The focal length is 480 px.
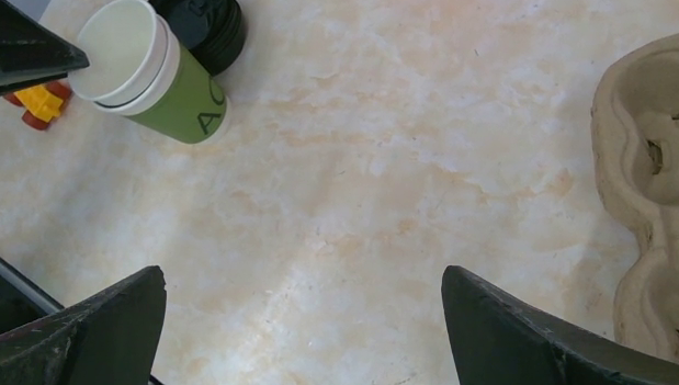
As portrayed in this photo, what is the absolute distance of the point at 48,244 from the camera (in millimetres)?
502

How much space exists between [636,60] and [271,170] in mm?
279

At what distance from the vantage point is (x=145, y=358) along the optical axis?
124 mm

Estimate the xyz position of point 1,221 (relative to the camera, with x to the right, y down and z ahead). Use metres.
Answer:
(-0.404, 0.034, 0.542)

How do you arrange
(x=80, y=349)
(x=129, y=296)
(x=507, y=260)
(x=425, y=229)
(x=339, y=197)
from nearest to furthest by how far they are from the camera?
(x=80, y=349), (x=129, y=296), (x=507, y=260), (x=425, y=229), (x=339, y=197)

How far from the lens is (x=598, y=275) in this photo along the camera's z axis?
31.3 centimetres

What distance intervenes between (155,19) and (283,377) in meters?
0.289

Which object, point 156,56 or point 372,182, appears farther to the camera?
point 372,182

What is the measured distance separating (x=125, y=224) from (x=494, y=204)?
35.1 centimetres

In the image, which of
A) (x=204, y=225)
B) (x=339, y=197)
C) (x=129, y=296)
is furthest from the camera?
(x=204, y=225)

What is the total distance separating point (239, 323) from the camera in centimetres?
39.4

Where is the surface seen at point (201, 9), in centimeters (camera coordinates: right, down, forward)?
(-13.6, -17.9, 46.3)

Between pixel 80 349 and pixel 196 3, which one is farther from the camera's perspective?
pixel 196 3

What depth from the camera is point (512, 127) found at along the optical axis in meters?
0.362

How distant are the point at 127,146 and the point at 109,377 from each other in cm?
44.6

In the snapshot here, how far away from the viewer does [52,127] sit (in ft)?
1.824

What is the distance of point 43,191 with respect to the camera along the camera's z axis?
1.738 ft

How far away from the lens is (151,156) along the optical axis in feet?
1.587

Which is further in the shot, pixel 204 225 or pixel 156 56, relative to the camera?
pixel 204 225

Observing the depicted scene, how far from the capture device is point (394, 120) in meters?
0.398

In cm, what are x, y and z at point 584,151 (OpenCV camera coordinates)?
(17.1, -2.8, 34.0)

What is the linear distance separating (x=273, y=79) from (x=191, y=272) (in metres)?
0.197

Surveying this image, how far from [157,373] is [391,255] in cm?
23.5
